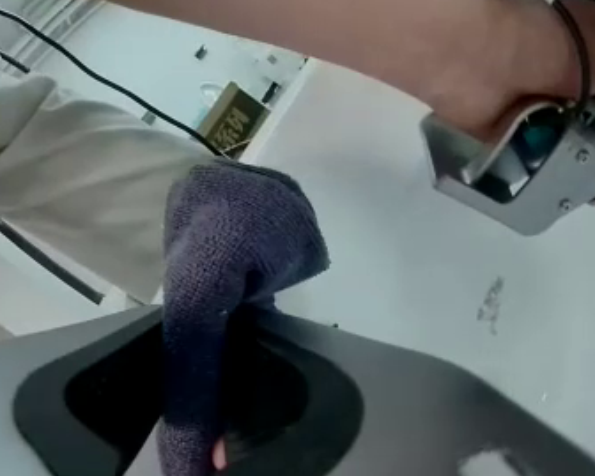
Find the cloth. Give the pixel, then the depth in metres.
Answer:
(229,241), 0.082 metres

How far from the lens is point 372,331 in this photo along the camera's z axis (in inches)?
6.53

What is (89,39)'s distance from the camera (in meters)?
1.979

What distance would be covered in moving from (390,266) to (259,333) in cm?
10.8

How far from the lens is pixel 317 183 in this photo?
16.2 centimetres

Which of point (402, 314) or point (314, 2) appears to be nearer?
point (314, 2)

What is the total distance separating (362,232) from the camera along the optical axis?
0.168m

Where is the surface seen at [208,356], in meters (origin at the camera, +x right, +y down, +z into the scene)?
(-0.027, 0.041, 0.087)

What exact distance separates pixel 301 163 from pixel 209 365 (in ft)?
0.385

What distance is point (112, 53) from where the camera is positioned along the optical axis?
216.5 centimetres

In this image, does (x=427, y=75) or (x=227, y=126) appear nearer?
(x=427, y=75)

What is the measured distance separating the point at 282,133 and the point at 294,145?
0.42 inches

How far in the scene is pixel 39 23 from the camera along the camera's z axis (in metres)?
1.443

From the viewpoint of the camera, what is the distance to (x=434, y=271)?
0.181 m

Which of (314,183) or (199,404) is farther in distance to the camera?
(314,183)

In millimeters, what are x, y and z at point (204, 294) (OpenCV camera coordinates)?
(-28, 18, 81)

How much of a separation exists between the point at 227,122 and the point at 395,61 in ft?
2.580

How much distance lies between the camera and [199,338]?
0.085 m
